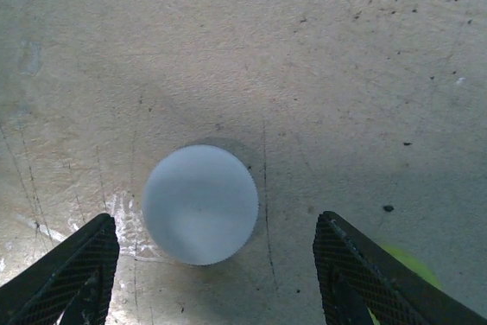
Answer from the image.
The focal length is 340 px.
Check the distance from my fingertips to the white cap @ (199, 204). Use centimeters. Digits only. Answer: 1.7
